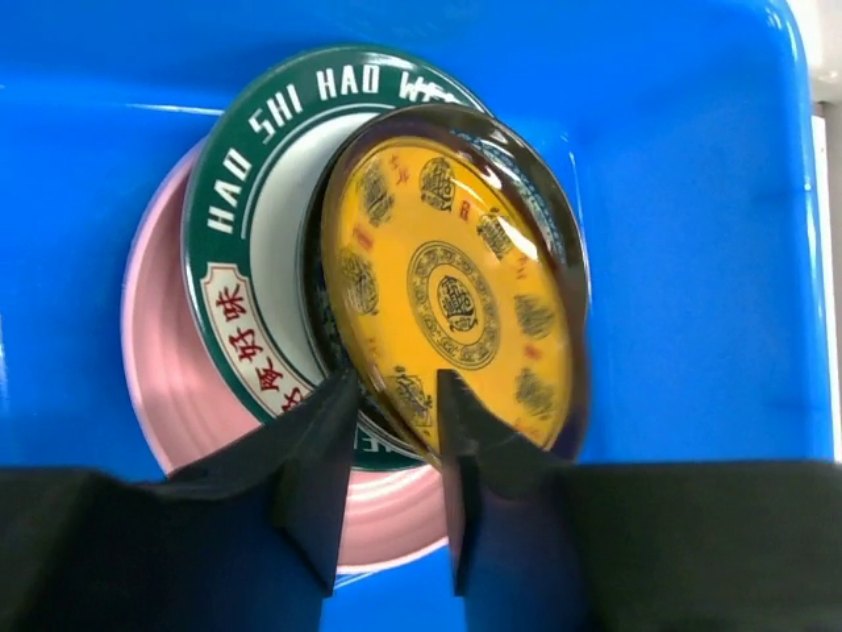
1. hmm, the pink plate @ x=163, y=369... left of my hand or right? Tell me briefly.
For the pink plate @ x=163, y=369, it's left.
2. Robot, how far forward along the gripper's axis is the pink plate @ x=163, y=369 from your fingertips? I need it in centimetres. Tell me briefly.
About 1.5 centimeters along the axis.
